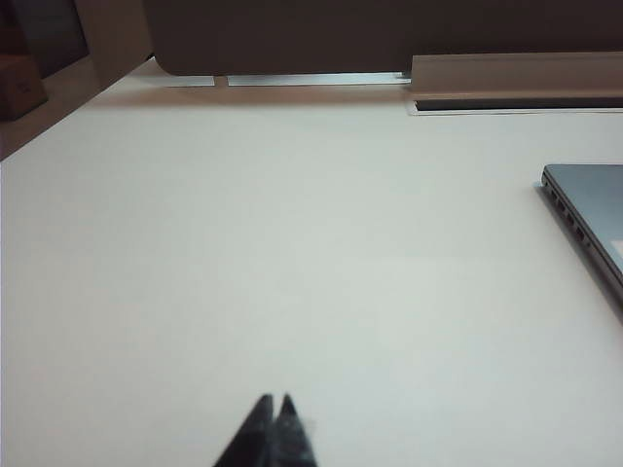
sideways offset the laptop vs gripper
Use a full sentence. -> The side offset from the fingertips to the laptop works out to 23.6 centimetres to the right.
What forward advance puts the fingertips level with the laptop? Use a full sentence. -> Measured along the approach axis, the fingertips are short of the laptop by 29.1 centimetres.
